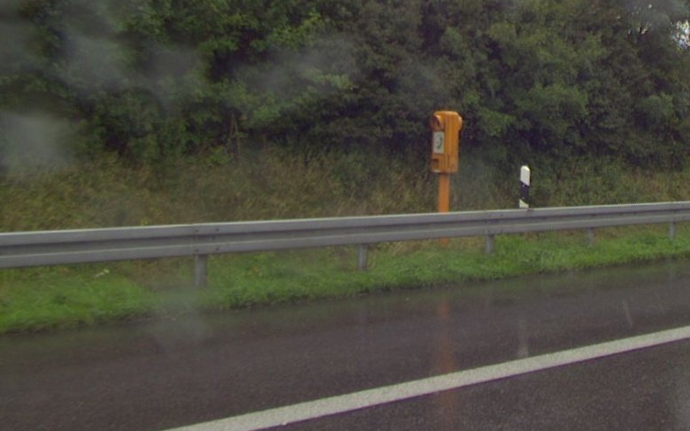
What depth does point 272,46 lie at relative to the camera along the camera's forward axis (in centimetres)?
1433

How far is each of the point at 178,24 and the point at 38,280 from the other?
465 centimetres

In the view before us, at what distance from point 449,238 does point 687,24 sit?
36.5 feet

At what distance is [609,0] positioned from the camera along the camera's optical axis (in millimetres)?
18580

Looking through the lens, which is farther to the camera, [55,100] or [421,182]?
[421,182]

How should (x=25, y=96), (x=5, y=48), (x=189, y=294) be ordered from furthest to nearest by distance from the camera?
(x=25, y=96) > (x=5, y=48) > (x=189, y=294)

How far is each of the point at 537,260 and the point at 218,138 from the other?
5913mm

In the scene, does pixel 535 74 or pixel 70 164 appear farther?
pixel 535 74

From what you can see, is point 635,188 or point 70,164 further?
point 635,188

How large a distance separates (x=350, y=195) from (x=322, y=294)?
535cm

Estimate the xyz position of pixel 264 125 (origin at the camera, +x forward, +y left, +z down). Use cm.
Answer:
(1476, 130, -144)

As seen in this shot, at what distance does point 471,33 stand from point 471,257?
6.63m

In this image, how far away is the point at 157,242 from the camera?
9.11m

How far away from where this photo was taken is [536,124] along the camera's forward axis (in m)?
17.7

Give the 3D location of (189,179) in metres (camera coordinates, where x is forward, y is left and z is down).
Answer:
(13.45, 2.25, -0.53)

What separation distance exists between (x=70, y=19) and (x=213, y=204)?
320cm

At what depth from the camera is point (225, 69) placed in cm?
1626

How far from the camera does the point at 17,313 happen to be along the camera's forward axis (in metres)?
8.06

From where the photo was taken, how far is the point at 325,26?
14.4 m

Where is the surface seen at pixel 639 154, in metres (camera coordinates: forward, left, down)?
(19.29, -6.69, -1.31)

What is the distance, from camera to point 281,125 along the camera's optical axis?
47.8 ft

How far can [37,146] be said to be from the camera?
499 inches

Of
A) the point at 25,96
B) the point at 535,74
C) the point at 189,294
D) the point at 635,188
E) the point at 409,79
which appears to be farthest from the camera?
the point at 635,188
